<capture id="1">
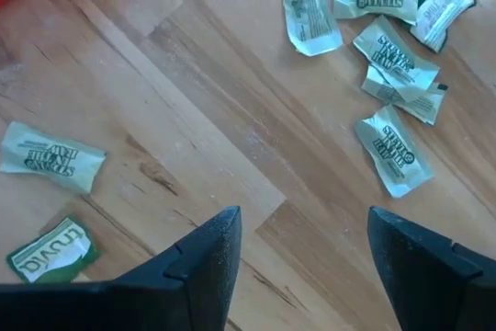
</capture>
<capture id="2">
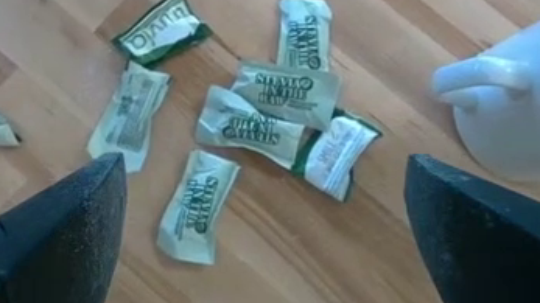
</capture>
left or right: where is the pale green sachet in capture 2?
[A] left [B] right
[A] left
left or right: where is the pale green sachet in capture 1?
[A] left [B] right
[B] right
